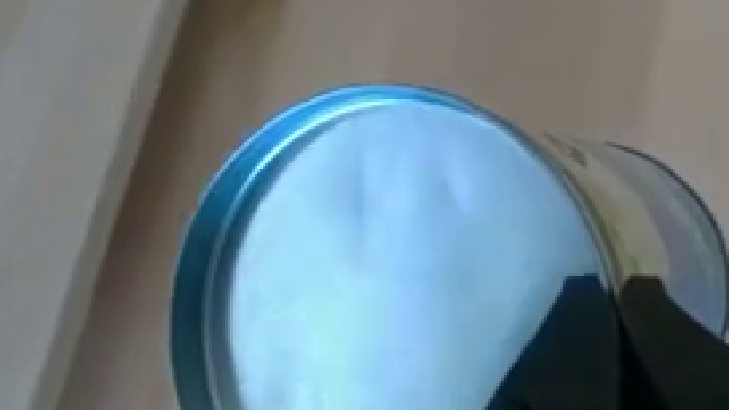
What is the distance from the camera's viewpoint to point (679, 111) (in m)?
0.286

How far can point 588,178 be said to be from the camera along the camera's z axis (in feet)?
0.390

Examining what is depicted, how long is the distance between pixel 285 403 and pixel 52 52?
8.82 inches

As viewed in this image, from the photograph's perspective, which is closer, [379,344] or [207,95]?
[379,344]

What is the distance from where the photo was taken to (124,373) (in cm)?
33.2

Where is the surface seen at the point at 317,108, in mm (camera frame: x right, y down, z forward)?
(-6, -14, 127)

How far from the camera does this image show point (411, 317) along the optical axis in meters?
0.122

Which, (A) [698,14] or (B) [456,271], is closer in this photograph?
(B) [456,271]

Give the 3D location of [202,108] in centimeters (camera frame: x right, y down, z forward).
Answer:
(-6.0, -3.7, 34.8)

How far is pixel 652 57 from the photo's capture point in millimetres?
293

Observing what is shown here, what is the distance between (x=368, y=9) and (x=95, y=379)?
0.549ft

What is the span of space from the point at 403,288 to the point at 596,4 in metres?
0.215

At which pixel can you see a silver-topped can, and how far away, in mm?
[373,328], 125 mm

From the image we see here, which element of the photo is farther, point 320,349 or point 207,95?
point 207,95

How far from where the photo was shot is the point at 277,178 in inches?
5.19

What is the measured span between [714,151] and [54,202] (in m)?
0.218

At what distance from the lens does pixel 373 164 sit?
12.4cm

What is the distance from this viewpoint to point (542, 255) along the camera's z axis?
112mm
